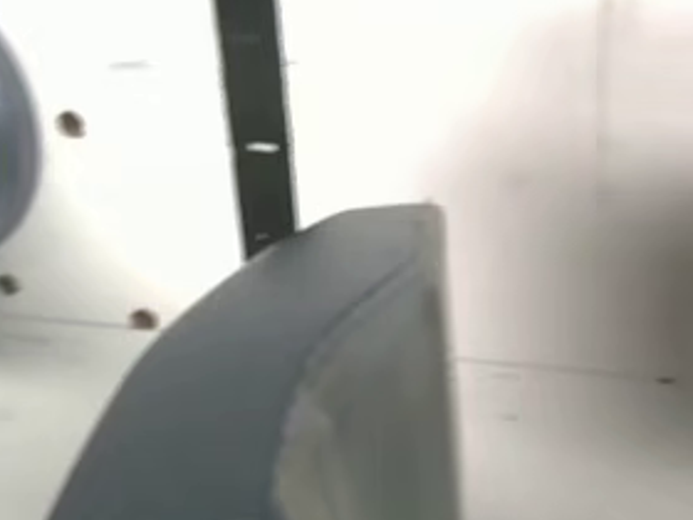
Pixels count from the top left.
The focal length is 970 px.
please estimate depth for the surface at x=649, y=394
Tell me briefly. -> Looks like 30.0 centimeters.
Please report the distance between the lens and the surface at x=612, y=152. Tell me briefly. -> The surface at x=612, y=152 sits about 27.0 centimeters away.
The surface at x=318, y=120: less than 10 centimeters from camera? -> no
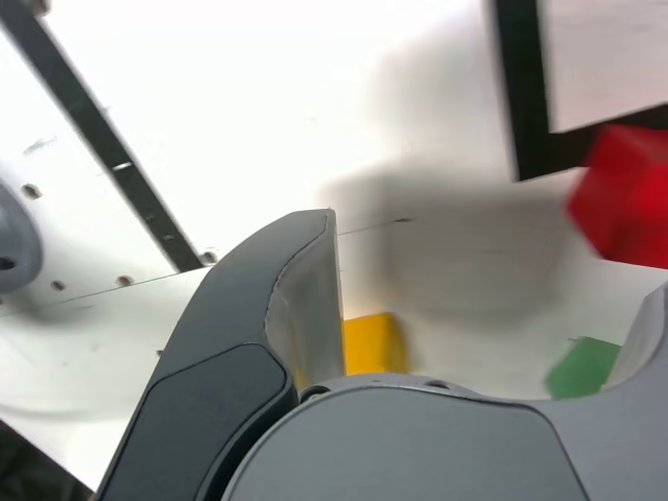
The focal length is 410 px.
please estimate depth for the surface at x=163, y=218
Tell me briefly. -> Looks like 22.1 centimeters.
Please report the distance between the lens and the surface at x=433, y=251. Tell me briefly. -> The surface at x=433, y=251 sits about 20.8 centimeters away.
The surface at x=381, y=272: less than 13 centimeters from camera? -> no
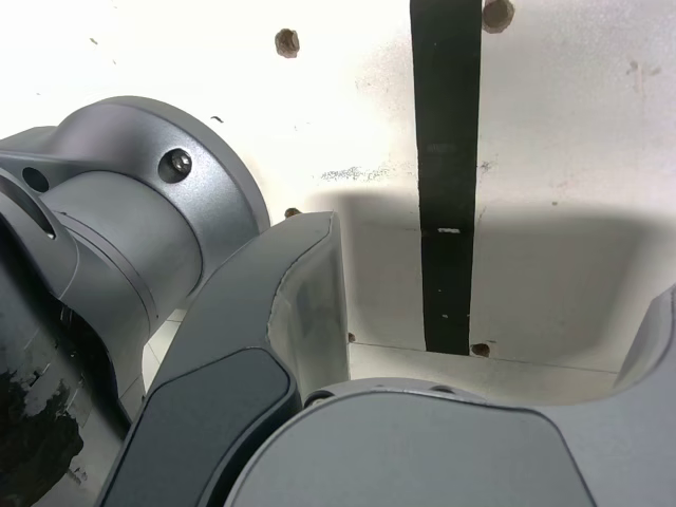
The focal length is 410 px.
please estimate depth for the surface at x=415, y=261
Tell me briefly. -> Looks like 17.0 centimeters.
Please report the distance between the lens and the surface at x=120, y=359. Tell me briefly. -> The surface at x=120, y=359 sits about 13.1 centimeters away.
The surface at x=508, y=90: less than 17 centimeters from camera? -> yes
